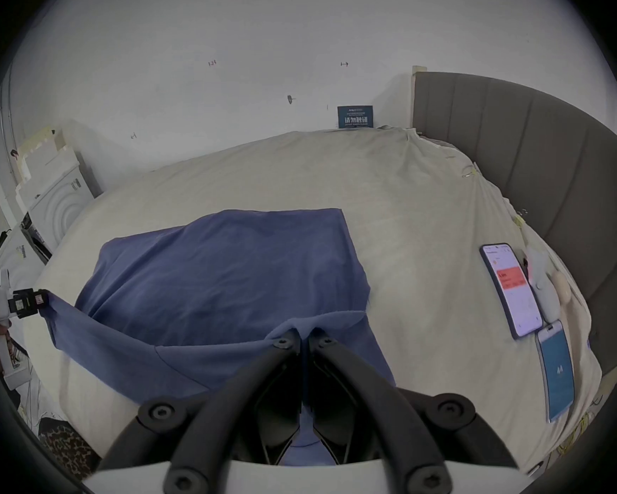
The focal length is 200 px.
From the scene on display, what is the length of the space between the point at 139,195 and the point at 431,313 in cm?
100.4

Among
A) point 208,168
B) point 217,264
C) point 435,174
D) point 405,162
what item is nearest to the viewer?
point 217,264

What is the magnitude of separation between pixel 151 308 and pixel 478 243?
21.94 inches

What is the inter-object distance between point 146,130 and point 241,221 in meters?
1.129

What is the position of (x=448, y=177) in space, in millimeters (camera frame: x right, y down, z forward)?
(347, -171, 401)

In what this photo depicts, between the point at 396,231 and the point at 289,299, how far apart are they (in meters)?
0.201

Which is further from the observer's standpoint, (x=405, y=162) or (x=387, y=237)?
(x=405, y=162)

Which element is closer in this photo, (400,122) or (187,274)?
(187,274)

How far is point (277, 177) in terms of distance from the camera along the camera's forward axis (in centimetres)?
49.9

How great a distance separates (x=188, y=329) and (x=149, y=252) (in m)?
0.218

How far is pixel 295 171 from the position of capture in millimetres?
510

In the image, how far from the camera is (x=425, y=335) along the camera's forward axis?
0.197 m

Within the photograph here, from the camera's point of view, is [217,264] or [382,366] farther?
[217,264]

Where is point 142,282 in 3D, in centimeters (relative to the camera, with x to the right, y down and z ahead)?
(-31.6, 6.9, 29.3)

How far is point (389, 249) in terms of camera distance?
0.944 ft

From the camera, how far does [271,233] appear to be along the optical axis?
0.321 m

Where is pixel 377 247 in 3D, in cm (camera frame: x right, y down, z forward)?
(10.4, 0.2, 29.4)

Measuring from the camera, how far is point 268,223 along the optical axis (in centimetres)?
33.0

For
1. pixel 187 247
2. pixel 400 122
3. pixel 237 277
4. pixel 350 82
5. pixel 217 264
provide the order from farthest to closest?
1. pixel 400 122
2. pixel 350 82
3. pixel 187 247
4. pixel 217 264
5. pixel 237 277

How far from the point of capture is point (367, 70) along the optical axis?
66.3 centimetres

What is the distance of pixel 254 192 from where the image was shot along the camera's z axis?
458mm

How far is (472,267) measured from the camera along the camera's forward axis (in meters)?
0.238

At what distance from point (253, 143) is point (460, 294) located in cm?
93.2
